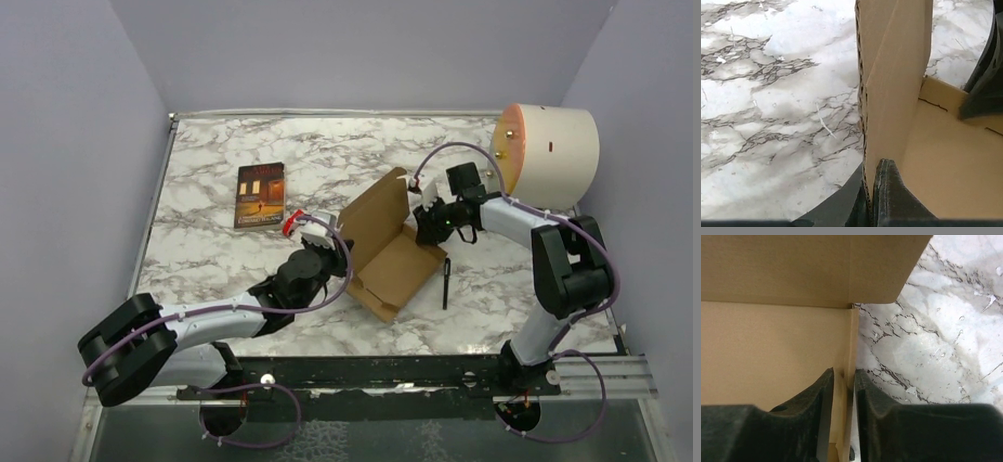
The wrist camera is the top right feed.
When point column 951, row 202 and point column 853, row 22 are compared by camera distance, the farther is point column 853, row 22.
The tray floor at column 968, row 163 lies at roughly 288 mm from the camera.
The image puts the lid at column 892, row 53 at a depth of 154 mm.
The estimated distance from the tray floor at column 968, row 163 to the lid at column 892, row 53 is 181 mm.
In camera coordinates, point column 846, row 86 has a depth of 331 mm.
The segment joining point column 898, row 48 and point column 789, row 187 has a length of 159 mm.
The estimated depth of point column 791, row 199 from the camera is 261 mm.
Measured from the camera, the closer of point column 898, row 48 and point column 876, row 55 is point column 876, row 55.
